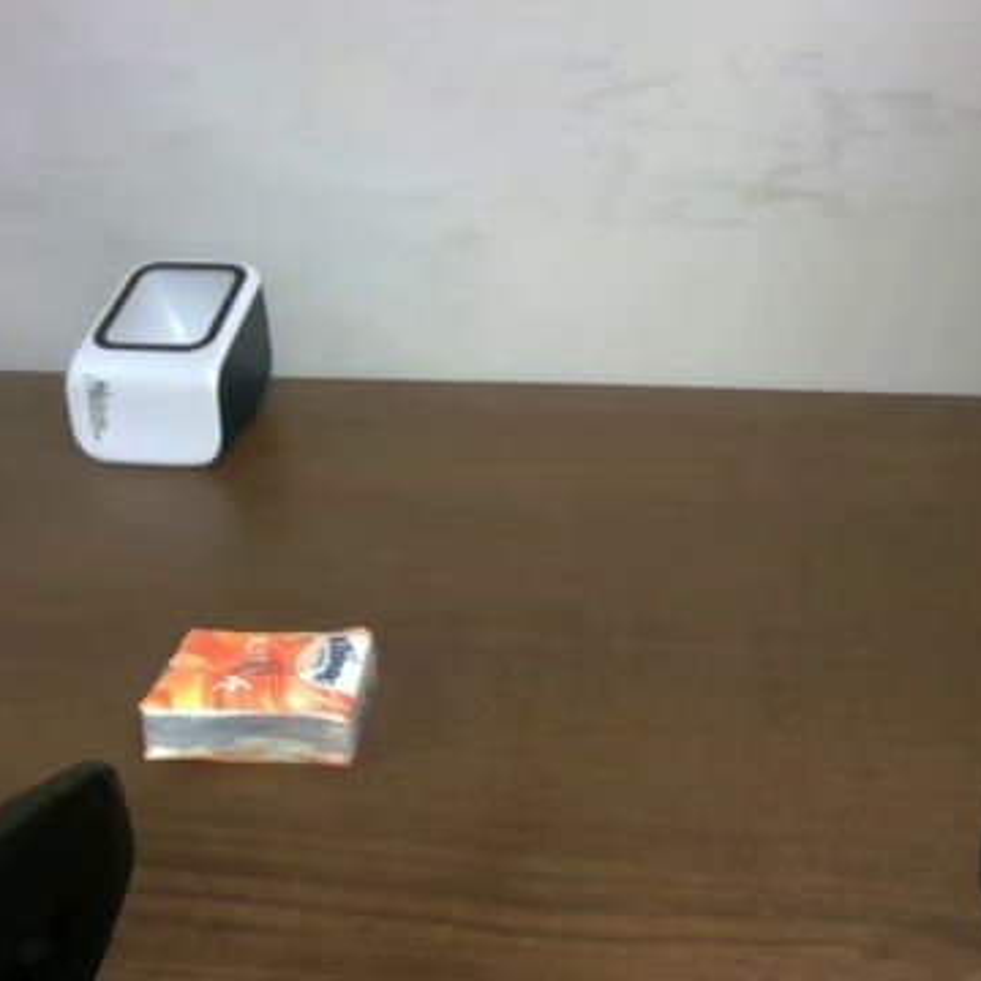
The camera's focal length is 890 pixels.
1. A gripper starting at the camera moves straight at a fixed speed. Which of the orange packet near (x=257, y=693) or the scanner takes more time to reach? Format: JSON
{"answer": "the scanner"}
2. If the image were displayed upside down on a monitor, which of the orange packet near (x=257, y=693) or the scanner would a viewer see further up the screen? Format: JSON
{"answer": "the orange packet"}
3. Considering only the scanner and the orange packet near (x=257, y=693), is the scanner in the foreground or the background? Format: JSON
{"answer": "the background"}
